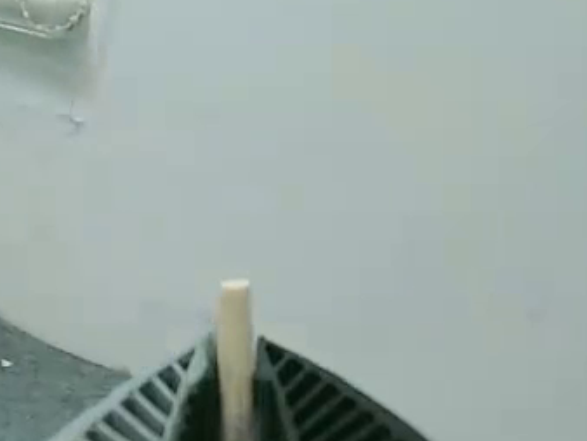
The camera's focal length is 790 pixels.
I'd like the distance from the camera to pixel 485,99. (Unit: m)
0.468 m
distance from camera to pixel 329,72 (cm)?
49.1 cm
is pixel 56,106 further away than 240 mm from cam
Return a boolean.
True
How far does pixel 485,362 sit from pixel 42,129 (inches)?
13.8 in
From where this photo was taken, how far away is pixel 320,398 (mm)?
108 mm
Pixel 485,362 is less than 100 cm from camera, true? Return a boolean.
True
